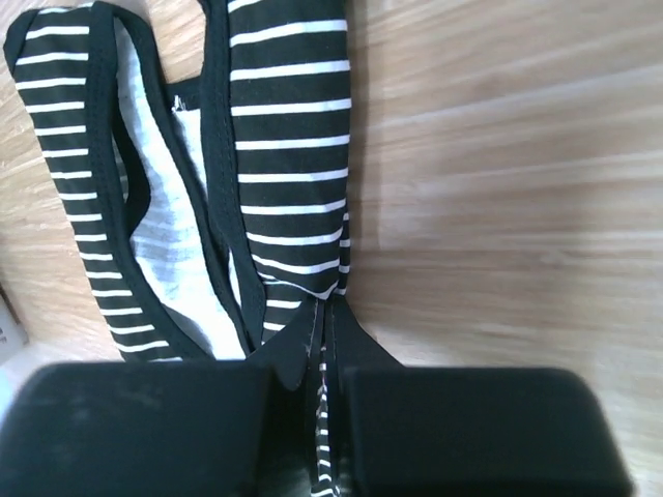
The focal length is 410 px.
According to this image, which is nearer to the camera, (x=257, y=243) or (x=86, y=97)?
(x=257, y=243)

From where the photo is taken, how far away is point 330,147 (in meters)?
0.118

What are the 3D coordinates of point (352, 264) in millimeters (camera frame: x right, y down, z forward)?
(7, 6, 141)

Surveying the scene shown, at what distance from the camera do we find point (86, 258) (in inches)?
7.85

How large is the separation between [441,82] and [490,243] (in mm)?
45

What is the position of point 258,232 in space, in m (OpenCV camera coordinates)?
(-0.026, -0.005, 0.139)

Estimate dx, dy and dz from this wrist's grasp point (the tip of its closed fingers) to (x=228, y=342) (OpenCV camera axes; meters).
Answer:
(-0.046, 0.026, 0.039)

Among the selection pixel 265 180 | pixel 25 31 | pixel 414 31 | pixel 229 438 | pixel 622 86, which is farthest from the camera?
pixel 25 31

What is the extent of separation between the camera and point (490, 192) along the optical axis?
0.106 meters

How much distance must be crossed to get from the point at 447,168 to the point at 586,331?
0.183ft

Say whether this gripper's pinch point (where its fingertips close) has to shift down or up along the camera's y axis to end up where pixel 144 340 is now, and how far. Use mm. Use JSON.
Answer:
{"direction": "down", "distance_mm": 30}

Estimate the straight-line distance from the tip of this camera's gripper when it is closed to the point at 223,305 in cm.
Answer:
5.4

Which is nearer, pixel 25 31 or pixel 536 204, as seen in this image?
pixel 536 204

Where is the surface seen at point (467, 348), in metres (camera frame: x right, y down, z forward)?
(0.042, 0.031, 0.126)

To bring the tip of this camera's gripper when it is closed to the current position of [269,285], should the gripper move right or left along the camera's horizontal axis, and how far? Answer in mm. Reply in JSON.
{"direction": "left", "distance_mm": 21}

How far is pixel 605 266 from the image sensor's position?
0.096 metres

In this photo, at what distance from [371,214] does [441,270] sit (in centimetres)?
2.8

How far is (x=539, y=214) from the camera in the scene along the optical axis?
10.1 cm

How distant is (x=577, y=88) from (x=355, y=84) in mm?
57

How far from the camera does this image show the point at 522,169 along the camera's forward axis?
0.326 ft

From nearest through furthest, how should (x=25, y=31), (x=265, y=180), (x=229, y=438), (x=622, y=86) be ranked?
(x=229, y=438)
(x=622, y=86)
(x=265, y=180)
(x=25, y=31)

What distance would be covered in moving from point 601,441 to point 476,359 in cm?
10.0

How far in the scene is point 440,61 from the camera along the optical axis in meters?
0.102

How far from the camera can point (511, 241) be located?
0.107 meters

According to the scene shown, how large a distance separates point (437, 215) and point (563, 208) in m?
0.032

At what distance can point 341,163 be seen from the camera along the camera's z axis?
121 mm
